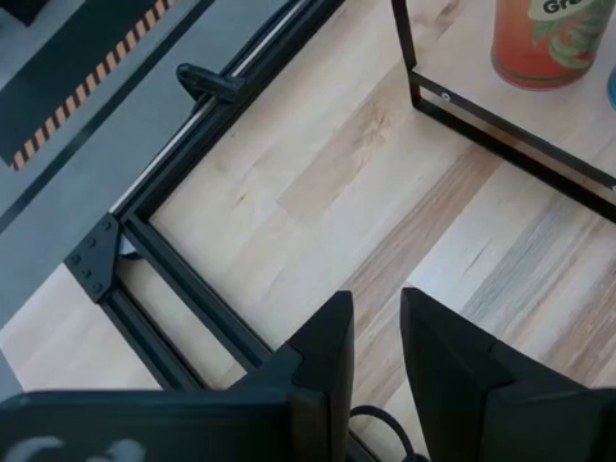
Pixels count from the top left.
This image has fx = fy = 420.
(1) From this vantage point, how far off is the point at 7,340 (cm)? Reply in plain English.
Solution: The estimated depth of the point at 7,340 from the camera is 40.7 centimeters.
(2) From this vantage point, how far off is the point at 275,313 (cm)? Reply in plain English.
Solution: The estimated depth of the point at 275,313 from the camera is 32.7 centimeters.
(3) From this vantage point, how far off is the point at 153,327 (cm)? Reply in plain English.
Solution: The estimated depth of the point at 153,327 from the camera is 34.5 centimeters.
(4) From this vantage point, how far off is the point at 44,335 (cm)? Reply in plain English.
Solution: The estimated depth of the point at 44,335 from the camera is 39.3 centimeters.
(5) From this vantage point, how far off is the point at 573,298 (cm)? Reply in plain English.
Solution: The estimated depth of the point at 573,298 from the camera is 26.2 centimeters.
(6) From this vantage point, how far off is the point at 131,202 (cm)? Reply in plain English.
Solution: The estimated depth of the point at 131,202 from the camera is 38.6 centimeters.
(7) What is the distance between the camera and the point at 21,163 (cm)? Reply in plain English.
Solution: The distance between the lens and the point at 21,163 is 177.9 centimeters.
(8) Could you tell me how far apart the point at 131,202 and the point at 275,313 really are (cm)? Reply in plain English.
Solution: As the crow flies, the point at 131,202 to the point at 275,313 is 17.2 centimeters.
